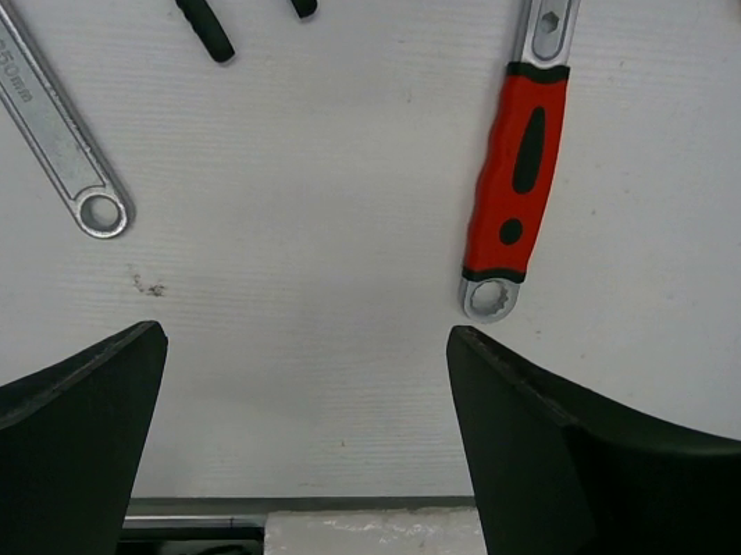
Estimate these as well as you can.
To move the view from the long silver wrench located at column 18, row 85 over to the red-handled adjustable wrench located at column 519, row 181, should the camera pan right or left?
right
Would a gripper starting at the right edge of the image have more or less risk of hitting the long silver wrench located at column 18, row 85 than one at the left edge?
less
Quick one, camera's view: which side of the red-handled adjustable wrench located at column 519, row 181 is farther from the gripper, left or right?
right
